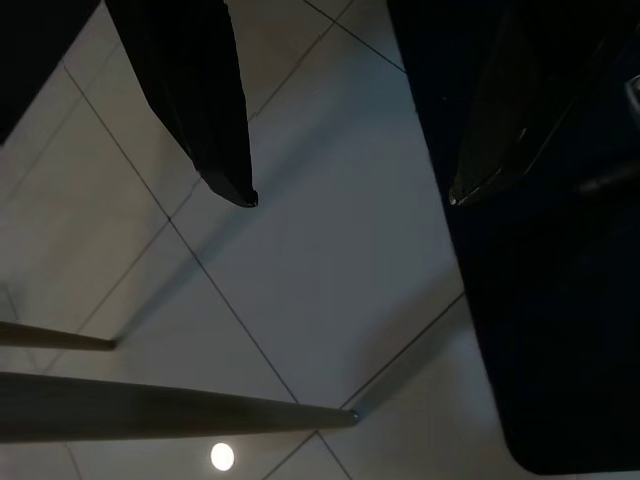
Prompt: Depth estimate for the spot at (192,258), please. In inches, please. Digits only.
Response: 40.3

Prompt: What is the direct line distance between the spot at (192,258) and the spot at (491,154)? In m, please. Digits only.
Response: 1.006

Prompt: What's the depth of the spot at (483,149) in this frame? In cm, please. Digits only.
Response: 9.2

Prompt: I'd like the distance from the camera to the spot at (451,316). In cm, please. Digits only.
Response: 73.2

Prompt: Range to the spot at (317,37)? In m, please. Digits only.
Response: 0.924

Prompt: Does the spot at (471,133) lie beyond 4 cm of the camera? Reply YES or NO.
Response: YES

